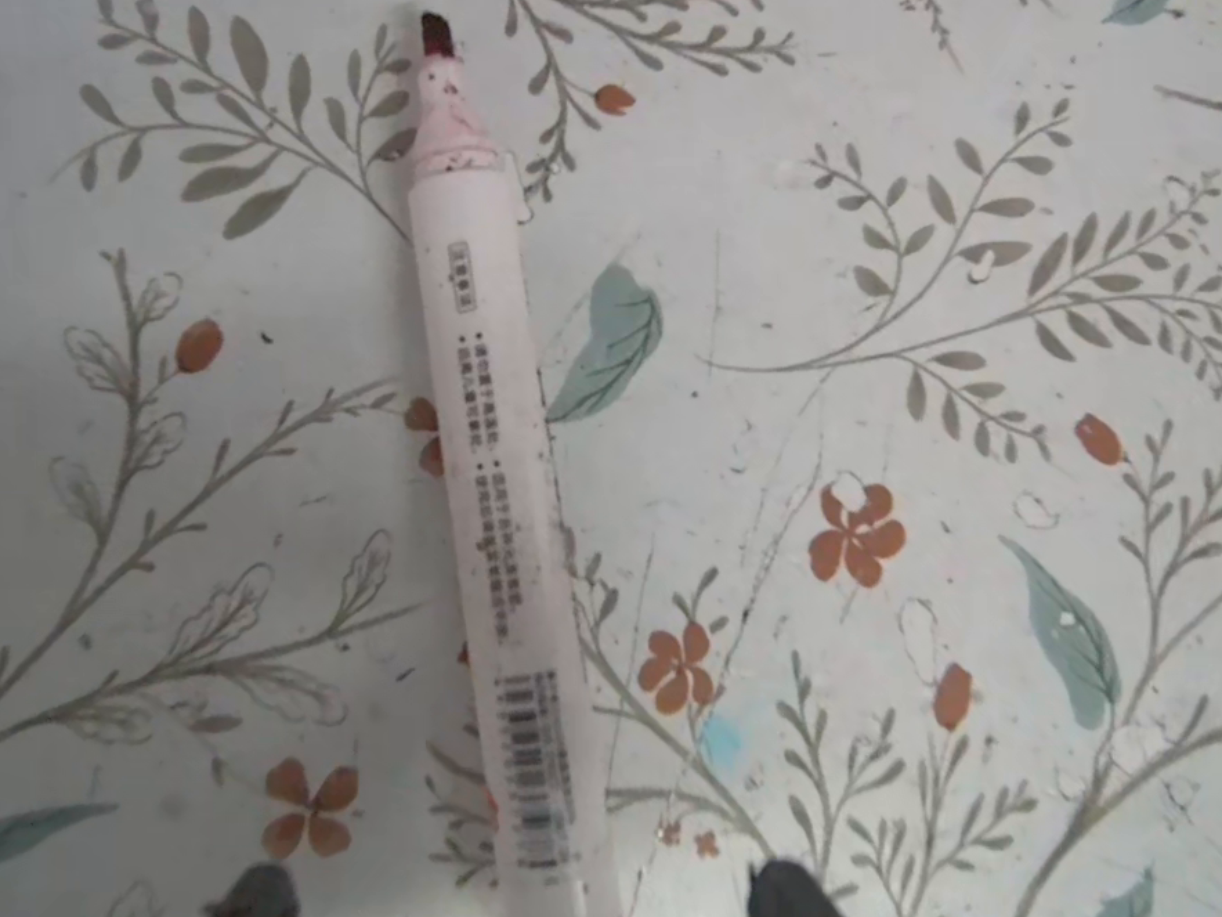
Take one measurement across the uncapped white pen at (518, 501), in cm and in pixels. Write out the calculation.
Real span ≈ 1.5 cm
Opposite edges: (449, 511), (558, 496)
Span in pixels = √((558 − 449)² + (511 − 496)²) = 110 px
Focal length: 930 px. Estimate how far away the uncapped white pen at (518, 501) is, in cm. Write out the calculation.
Distance from the camera = focal length × real span ÷ span in pixels = 930 × 1.5 ÷ 110 = 12.7 cm
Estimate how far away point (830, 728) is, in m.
0.148
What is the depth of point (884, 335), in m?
0.156
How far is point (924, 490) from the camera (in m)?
0.154
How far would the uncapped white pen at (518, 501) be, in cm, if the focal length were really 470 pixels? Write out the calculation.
Distance from the camera = focal length × real span ÷ span in pixels = 470 × 1.5 ÷ 110 = 6.4 cm
